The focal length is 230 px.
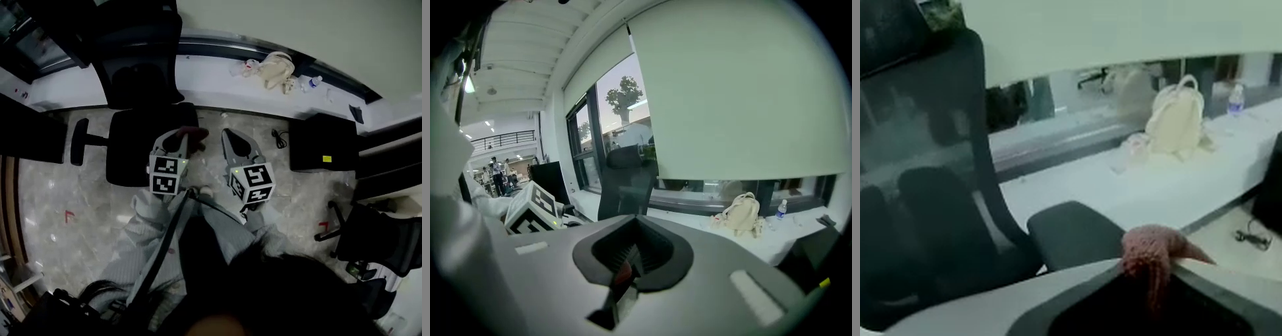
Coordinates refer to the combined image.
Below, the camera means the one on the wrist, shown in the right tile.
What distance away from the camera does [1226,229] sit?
0.929 metres

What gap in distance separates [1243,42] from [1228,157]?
48.4 cm

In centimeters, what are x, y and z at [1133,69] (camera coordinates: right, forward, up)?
(28.3, 104.0, 47.8)

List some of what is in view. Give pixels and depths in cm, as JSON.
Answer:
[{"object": "reddish-brown cloth", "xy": [1151, 262], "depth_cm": 9.0}]

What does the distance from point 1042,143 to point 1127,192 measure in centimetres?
40.8

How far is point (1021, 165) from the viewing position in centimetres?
88.5

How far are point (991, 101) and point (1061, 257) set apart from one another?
119.5 centimetres

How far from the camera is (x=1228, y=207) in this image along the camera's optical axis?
0.985 m

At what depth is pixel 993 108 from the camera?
4.133ft

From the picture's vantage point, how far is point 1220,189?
0.865 m

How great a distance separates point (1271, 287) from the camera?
58 millimetres

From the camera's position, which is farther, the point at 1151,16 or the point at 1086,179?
the point at 1086,179

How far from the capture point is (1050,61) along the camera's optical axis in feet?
1.998

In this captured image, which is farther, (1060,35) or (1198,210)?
(1198,210)

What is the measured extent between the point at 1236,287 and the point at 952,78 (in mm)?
565

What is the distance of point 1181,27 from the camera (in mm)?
614

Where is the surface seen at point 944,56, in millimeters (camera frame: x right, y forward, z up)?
(-279, 469, 225)

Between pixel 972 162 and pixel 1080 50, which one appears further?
pixel 1080 50
